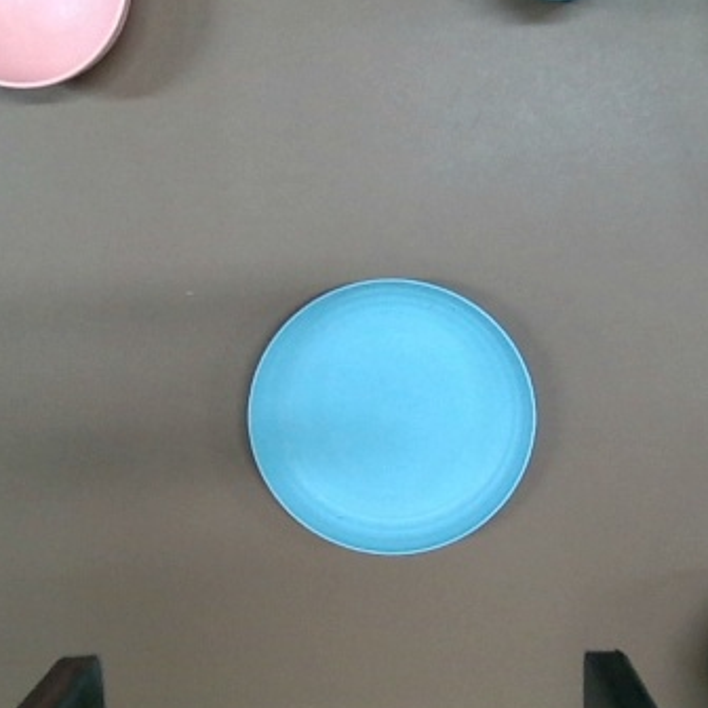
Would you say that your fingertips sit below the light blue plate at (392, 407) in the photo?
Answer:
Yes
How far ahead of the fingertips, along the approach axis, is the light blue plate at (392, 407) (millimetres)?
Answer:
Approx. 420 millimetres
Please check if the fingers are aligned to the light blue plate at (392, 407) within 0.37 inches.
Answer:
No
